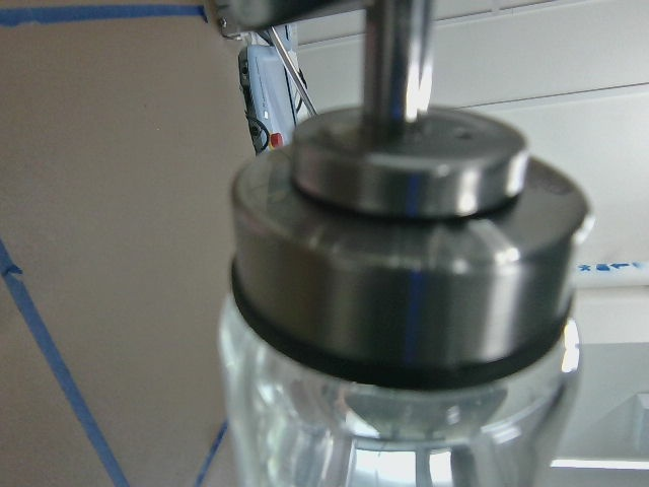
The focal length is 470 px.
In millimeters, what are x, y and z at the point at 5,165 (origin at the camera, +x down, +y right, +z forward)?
(-44, -185, 270)

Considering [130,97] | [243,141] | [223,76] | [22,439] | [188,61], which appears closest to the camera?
[22,439]

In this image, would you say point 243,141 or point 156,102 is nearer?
point 156,102

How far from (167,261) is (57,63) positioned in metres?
0.178

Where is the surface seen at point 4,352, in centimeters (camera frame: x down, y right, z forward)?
(6.2, -17.9, 26.1)

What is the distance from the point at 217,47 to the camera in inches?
21.37

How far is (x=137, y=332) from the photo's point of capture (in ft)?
1.221

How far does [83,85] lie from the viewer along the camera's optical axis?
1.098 feet

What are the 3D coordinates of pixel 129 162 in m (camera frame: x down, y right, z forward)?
(-0.064, -0.158, 0.377)

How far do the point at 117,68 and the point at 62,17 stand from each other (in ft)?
0.183

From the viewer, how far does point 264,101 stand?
0.887m

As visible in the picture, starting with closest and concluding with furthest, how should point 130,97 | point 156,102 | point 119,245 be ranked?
point 119,245, point 130,97, point 156,102

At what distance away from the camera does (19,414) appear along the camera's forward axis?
0.875ft

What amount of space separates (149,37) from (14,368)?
11.63 inches

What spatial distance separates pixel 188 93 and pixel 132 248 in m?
0.185

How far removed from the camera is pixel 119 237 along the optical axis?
0.359 meters

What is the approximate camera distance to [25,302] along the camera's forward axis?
276mm

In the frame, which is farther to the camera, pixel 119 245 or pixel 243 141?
pixel 243 141

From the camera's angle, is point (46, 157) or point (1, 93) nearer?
point (1, 93)

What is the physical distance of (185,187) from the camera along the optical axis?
0.457 metres

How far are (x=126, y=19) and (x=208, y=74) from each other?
13.8cm

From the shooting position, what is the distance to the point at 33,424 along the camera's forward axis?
275mm
